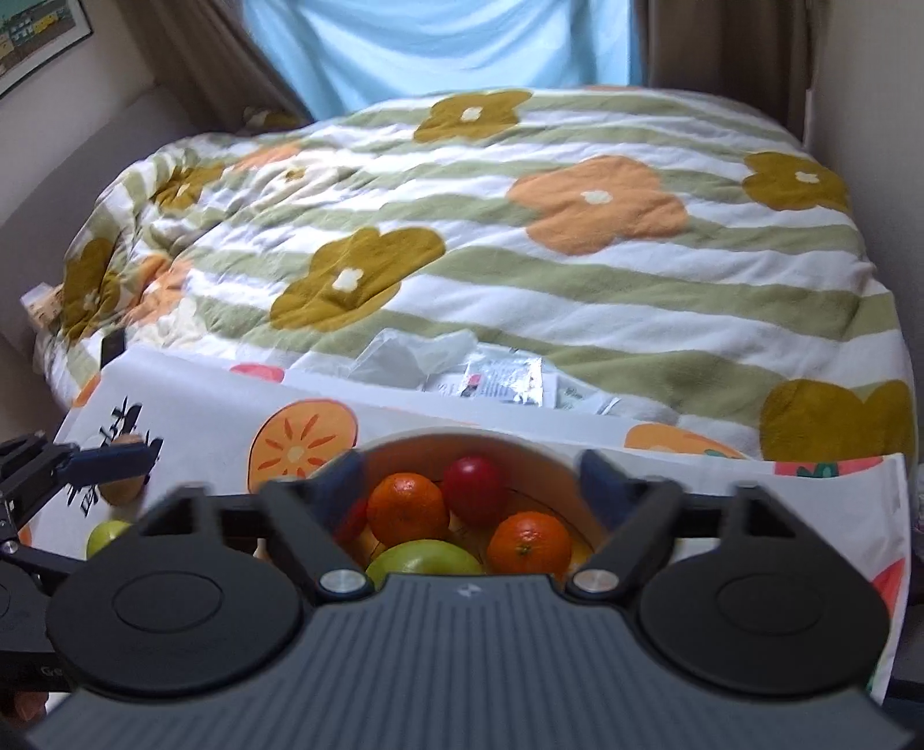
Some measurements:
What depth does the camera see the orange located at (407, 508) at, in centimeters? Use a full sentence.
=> From the lens, the orange located at (407, 508) is about 18.4 cm away.
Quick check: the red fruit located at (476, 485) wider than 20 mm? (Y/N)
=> Y
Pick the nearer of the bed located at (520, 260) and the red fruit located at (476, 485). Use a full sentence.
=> The nearer to the camera, of the bed located at (520, 260) and the red fruit located at (476, 485), is the red fruit.
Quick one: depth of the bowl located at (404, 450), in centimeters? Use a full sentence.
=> From the lens, the bowl located at (404, 450) is about 20.5 cm away.
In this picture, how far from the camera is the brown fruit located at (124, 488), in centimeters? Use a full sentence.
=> The estimated depth of the brown fruit located at (124, 488) from the camera is 24.2 cm.
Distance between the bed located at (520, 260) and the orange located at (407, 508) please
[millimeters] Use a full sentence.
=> Measured point to point, the bed located at (520, 260) and the orange located at (407, 508) are 452 mm apart.
